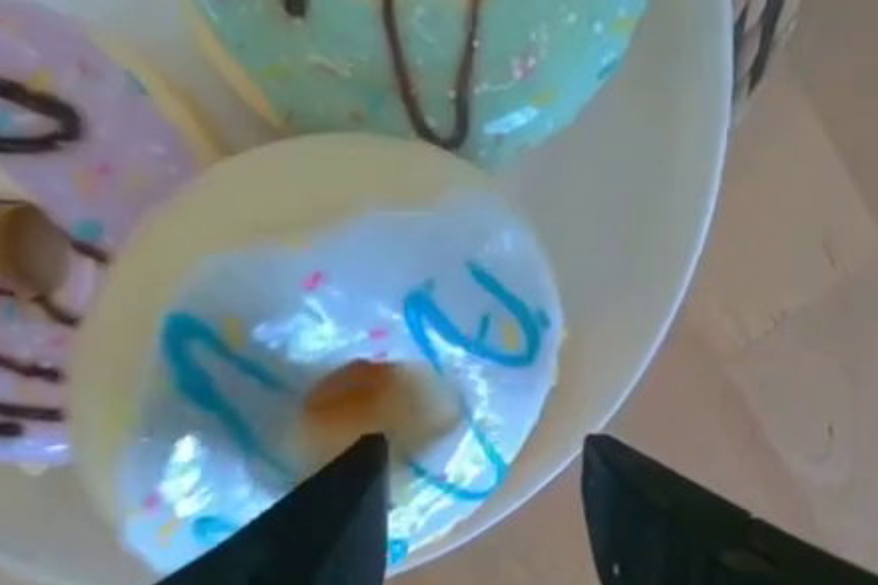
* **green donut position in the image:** 440,48
